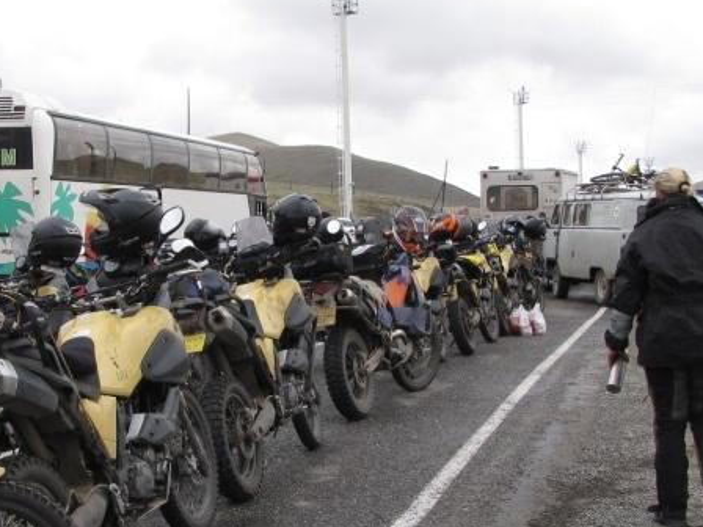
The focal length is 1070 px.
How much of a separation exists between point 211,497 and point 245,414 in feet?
2.40

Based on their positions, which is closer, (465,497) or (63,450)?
(63,450)

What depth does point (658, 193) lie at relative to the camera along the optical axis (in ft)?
19.1

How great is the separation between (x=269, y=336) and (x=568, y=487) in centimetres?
193

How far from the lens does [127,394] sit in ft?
14.8

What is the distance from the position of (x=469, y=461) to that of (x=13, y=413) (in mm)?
3634

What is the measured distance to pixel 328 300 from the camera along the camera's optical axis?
780 centimetres

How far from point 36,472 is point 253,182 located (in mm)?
23266

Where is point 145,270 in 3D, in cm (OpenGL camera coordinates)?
(-106, -4, -547)

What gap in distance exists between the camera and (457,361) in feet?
38.4

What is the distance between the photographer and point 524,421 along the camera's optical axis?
8.26 m

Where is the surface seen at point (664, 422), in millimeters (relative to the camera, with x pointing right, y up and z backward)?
(1579, -811, -5585)

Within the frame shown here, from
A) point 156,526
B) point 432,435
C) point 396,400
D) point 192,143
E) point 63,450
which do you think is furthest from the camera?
point 192,143

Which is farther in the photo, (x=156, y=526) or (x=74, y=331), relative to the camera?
(x=156, y=526)

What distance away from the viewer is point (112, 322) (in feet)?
15.6

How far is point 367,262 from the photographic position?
9.30 m

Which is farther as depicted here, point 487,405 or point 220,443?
point 487,405

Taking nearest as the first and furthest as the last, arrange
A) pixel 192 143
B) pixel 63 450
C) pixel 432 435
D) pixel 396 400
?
pixel 63 450
pixel 432 435
pixel 396 400
pixel 192 143

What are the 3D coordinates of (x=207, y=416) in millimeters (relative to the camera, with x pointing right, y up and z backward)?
(-733, -781, -5421)

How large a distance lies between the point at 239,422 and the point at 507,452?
2182mm

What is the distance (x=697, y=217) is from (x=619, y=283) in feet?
1.69

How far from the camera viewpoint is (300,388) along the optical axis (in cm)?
673

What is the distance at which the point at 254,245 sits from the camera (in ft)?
22.6
